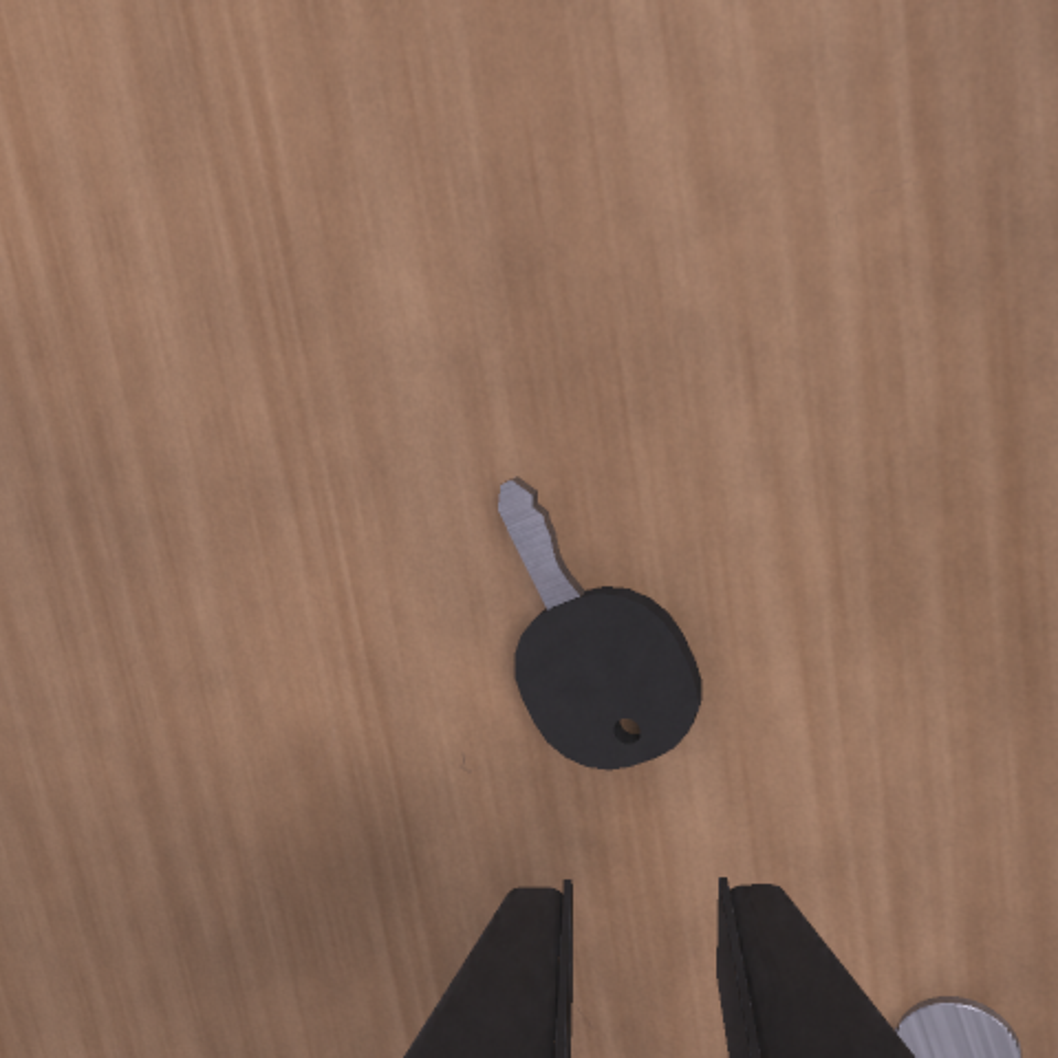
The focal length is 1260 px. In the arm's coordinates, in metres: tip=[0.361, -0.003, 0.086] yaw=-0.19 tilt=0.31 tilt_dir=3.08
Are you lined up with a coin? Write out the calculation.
Coin: pixel (957, 1030)
Going straight down, the gripper lands at: (740, 725)
Error right in the image ≈ 0.033 m
Error up in the image ≈ -0.041 m
Image right, in the arm's axes = (cos(yaw), sin(yaw)) = (cos(-0.19), sin(-0.19)) = (0.982, -0.189)
Image up, in the arm's axes = (-sin(yaw), cos(yaw)) = (0.189, 0.982)
Move = error right × image right + error up × image up = 0.033 × (0.982, -0.189) + (-0.041) × (0.189, 0.982) = (0.025, -0.046) m
New position = tip + move = (0.361, -0.003) + (0.025, -0.046) = (0.386, -0.049) m
Length of the move = √(0.025² + (-0.046)²) = 0.052 m
Lined up (within 0.02 m)? 0.052 ≥ 0.02, so no
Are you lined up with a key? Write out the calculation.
Key: pixel (596, 655)
Going straight down, the gripper lands at: (740, 725)
Error right in the image ≈ -0.020 m
Error up in the image ≈ 0.010 m
Image right, in the arm's axes = (cos(yaw), sin(yaw)) = (cos(-0.19), sin(-0.19)) = (0.982, -0.189)
Image up, in the arm's axes = (-sin(yaw), cos(yaw)) = (0.189, 0.982)
Move = error right × image right + error up × image up = -0.020 × (0.982, -0.189) + 0.010 × (0.189, 0.982) = (-0.018, 0.014) m
New position = tip + move = (0.361, -0.003) + (-0.018, 0.014) = (0.343, 0.011) m
Length of the move = √((-0.018)² + 0.014²) = 0.023 m
Lined up (within 0.02 m)? 0.023 ≥ 0.02, so no
